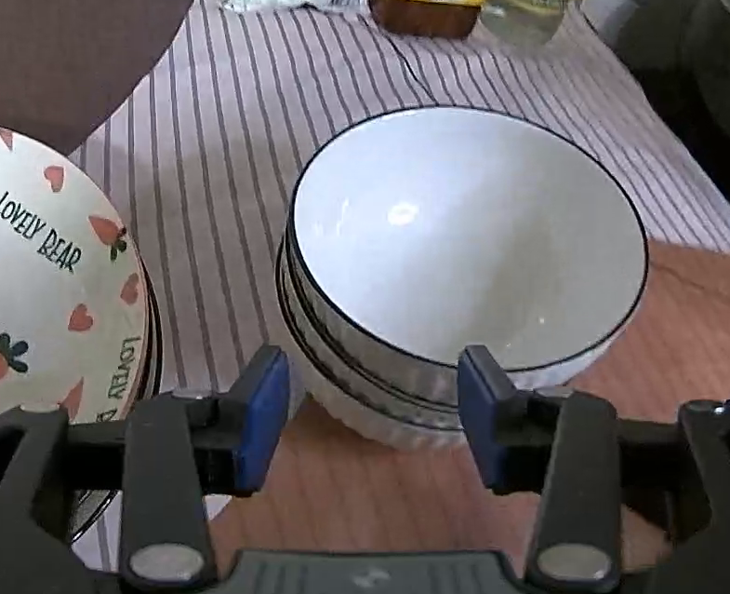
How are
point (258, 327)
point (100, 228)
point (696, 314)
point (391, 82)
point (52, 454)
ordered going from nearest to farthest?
1. point (52, 454)
2. point (100, 228)
3. point (258, 327)
4. point (696, 314)
5. point (391, 82)

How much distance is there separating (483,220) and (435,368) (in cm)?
9.5

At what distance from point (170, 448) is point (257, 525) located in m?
0.171

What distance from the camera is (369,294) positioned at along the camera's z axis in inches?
10.06

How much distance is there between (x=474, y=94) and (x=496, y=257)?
0.722ft

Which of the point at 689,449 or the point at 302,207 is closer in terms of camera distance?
the point at 689,449

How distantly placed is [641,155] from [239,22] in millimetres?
294

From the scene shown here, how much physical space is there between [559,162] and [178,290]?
17.0 cm

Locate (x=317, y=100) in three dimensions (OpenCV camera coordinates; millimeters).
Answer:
(-29, -118, 405)

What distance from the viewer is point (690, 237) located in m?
0.406

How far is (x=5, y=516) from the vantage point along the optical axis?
66 millimetres

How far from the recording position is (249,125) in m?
0.376

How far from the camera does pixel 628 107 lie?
48.8 centimetres

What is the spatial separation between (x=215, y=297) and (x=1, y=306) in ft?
0.311

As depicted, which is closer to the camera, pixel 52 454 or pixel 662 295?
pixel 52 454

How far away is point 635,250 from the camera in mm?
222

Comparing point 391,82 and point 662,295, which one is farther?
point 391,82

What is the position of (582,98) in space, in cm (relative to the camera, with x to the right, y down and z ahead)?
(16.3, -14.4, 48.3)

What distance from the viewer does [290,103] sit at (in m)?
0.397

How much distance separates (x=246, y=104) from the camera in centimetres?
38.6

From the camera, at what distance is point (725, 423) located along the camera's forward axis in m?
0.089

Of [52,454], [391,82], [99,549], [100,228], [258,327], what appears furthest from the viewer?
[391,82]

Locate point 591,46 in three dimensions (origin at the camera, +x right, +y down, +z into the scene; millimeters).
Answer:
(194, -208, 538)
